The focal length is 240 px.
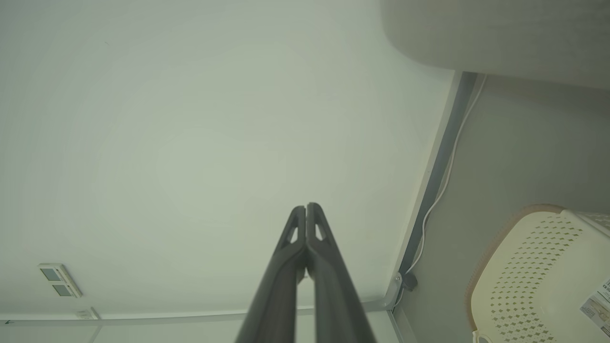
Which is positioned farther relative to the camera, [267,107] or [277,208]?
[277,208]

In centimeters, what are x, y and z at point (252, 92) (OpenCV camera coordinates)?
(-13.2, -24.6, 58.9)

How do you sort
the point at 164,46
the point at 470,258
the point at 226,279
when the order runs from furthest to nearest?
the point at 226,279 → the point at 470,258 → the point at 164,46

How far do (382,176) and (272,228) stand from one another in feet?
1.291

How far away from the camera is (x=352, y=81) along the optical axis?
60.3 cm

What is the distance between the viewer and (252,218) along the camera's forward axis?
756mm

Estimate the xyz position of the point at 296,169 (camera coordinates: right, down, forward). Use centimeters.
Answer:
(-2.6, -6.0, 69.6)

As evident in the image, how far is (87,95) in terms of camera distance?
54.9 cm

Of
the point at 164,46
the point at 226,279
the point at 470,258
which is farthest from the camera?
the point at 226,279

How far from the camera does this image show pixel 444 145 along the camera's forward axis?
699 millimetres

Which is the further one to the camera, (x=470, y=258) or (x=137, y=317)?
(x=137, y=317)

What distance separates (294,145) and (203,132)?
9.62 inches

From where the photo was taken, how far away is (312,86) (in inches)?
23.51

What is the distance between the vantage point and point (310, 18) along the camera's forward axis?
53.0 centimetres

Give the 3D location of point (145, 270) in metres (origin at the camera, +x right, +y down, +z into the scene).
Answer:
(-0.561, 0.282, 0.810)

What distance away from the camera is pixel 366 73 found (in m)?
0.598

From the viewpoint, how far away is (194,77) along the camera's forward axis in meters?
0.558

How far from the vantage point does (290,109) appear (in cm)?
61.8

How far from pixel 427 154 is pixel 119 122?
0.860m

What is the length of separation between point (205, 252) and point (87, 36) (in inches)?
25.60

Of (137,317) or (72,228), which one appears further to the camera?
(137,317)

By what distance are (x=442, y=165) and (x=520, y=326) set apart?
45.1 cm

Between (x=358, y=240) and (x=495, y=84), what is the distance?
1.934ft
